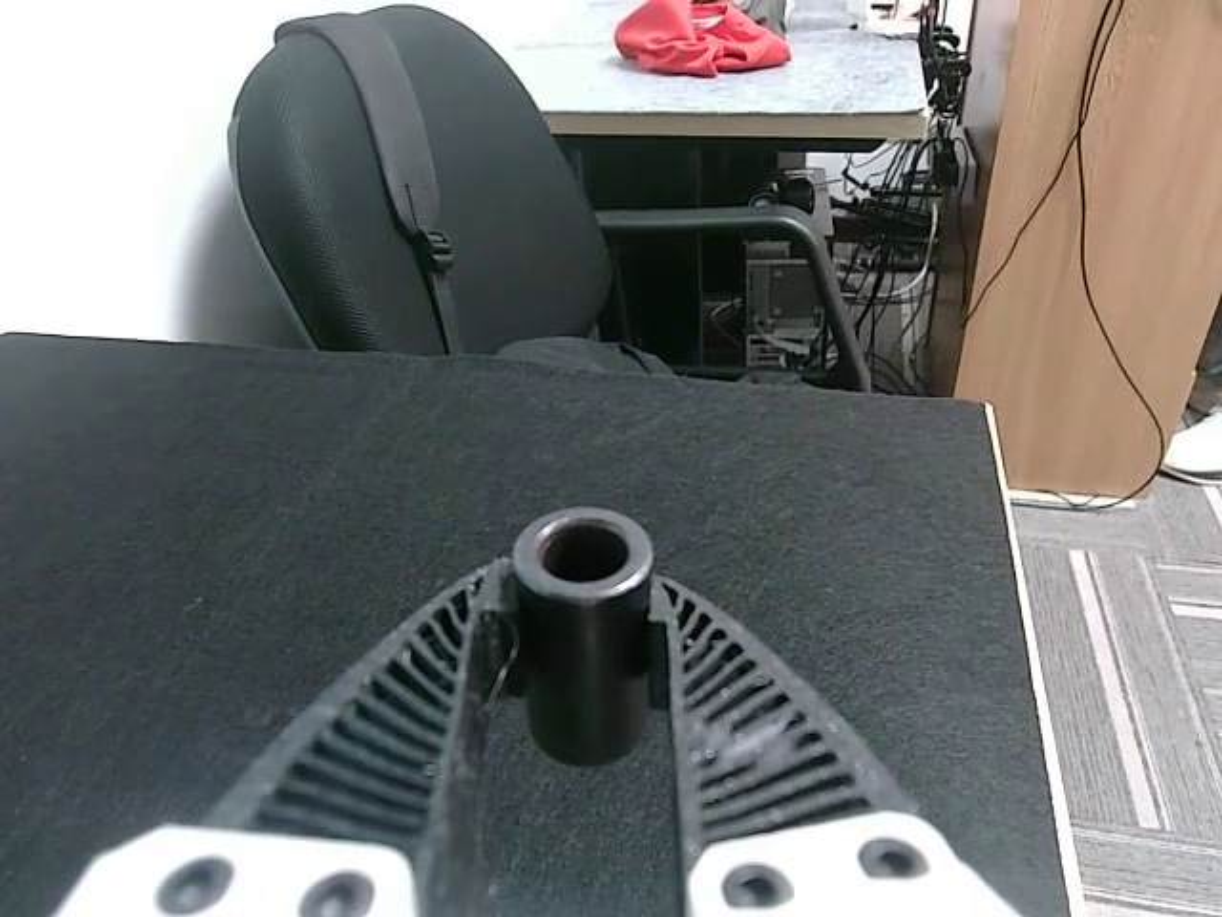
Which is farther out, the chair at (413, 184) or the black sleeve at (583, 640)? The chair, by depth.
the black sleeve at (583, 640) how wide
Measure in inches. About 0.7 in across.
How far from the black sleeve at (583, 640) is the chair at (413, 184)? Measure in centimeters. My estimate is 72.1 cm.
